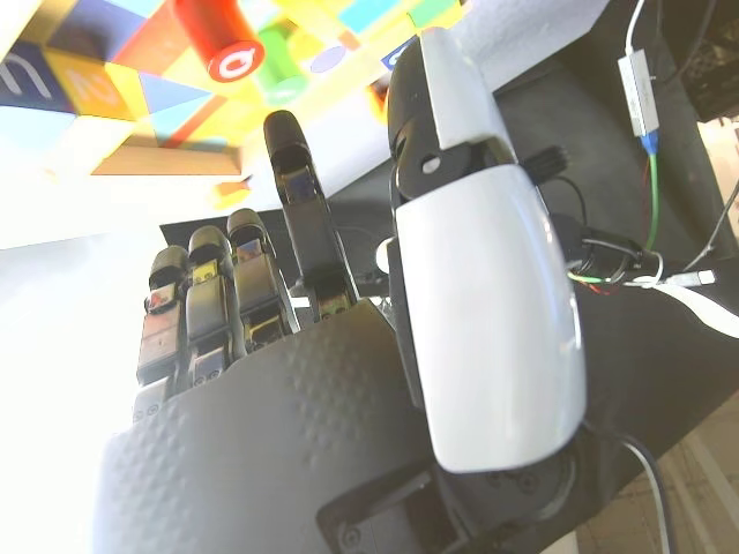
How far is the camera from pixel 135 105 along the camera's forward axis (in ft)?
0.584
